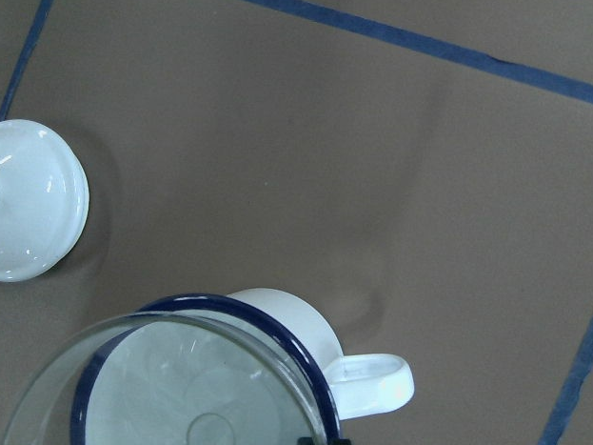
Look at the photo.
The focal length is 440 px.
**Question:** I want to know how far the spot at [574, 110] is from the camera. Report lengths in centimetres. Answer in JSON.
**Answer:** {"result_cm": 24.6}

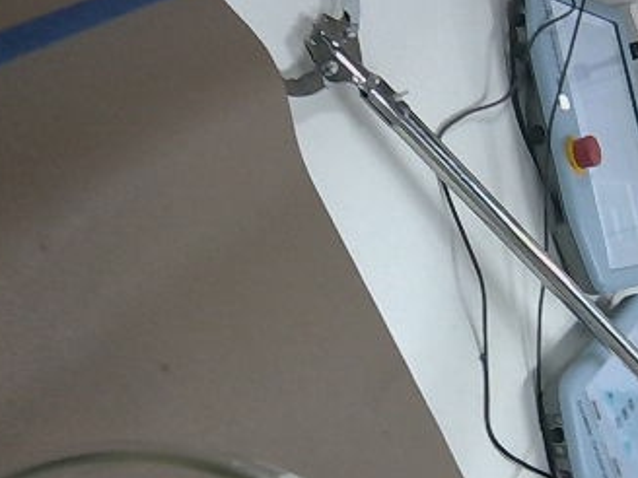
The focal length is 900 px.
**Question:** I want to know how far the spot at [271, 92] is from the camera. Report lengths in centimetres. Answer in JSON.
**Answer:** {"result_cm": 42.9}

